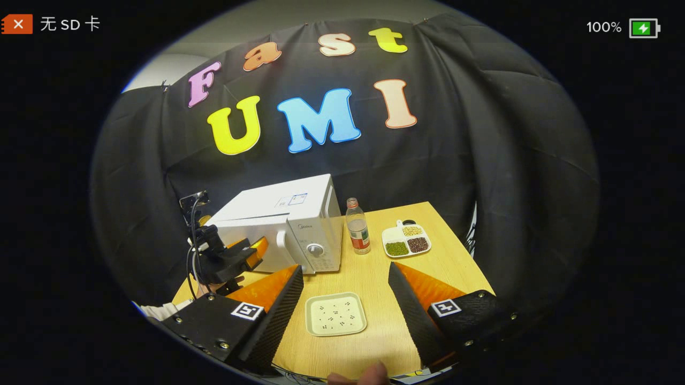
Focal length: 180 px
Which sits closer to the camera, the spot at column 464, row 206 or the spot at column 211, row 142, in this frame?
spot at column 211, row 142

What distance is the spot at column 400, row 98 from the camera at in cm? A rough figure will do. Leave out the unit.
66

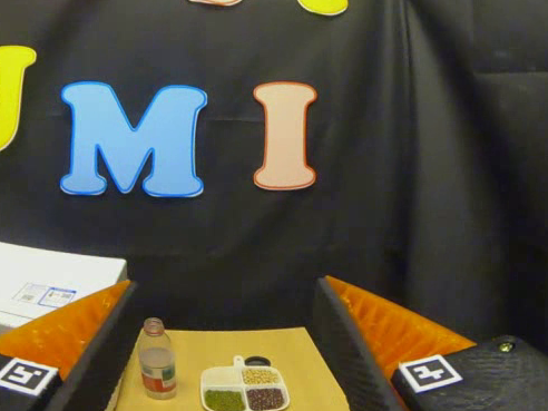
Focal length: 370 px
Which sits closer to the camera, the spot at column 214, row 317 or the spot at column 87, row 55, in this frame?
spot at column 87, row 55

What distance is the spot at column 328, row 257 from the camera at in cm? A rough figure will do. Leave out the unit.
95

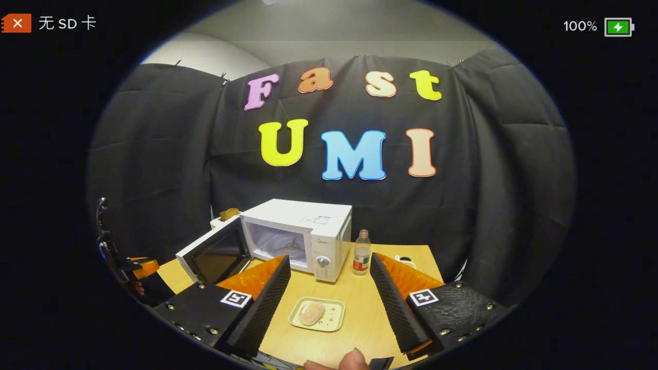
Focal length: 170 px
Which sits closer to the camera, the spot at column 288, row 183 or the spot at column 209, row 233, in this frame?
spot at column 209, row 233

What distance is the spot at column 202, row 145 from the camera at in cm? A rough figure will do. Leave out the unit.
91

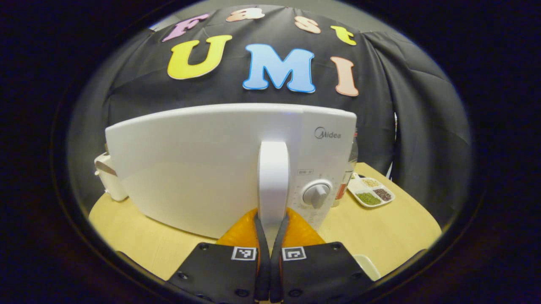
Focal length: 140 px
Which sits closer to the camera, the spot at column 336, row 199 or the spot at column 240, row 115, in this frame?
spot at column 240, row 115

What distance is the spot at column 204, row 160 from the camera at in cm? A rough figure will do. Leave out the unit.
13

